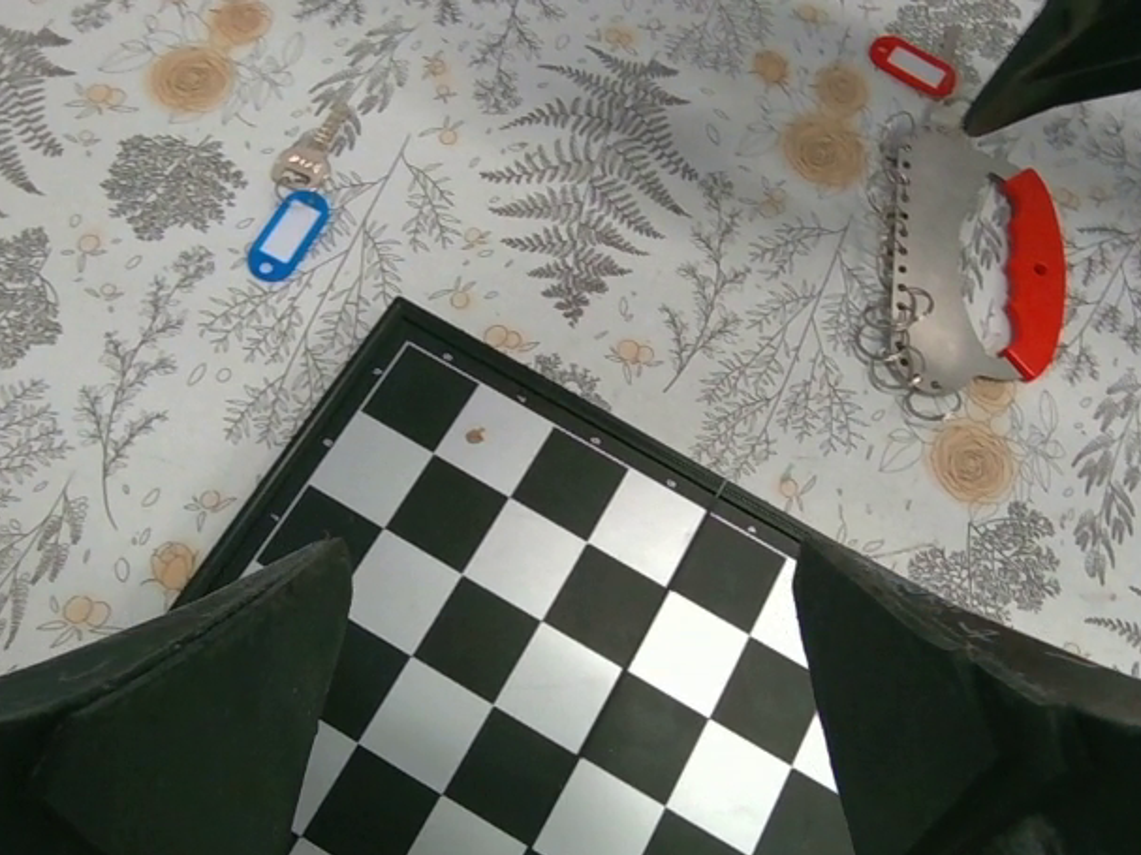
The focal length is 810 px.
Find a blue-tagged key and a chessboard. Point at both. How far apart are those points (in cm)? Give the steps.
Blue-tagged key: pixel (284, 243), depth ≈ 36.5 cm
Chessboard: pixel (566, 752), depth ≈ 29.6 cm
Offset across the image ≈ 24.3 cm
Depth offset = 36.5 - 29.6 = 6.9 cm
Distance = √(offset across the image² + depth offset²) = √(24.3² + 6.9²) = 25.3 cm
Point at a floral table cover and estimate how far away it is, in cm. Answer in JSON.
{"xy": [611, 188], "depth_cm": 39.2}
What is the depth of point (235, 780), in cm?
10.3
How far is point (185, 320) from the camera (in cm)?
35.3
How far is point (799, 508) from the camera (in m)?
0.354
